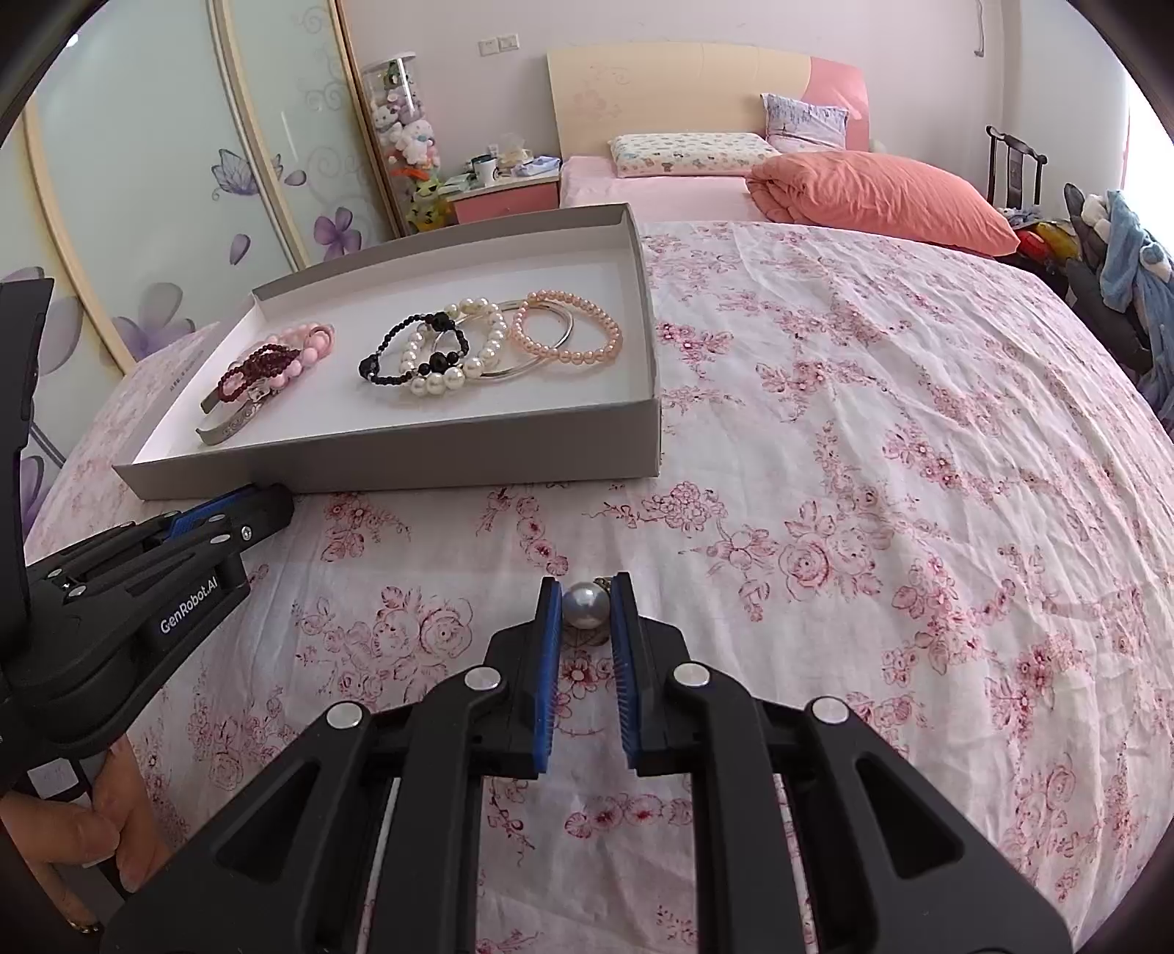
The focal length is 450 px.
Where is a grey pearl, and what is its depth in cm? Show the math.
Position in the image: (585, 601)
Opposite edges: (585, 582), (585, 629)
Size in the image = 629 − 582 = 47 px
Real size ≈ 1.3 cm
Distance = focal length × real size ÷ size in the image = 450 × 1.3 ÷ 47 = 12.4 cm
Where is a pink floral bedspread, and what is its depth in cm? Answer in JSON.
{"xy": [910, 498], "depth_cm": 13.4}
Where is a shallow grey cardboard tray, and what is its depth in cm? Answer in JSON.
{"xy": [593, 442], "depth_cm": 14.0}
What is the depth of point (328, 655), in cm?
12.4
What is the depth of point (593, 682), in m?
0.11
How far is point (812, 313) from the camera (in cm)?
21.5
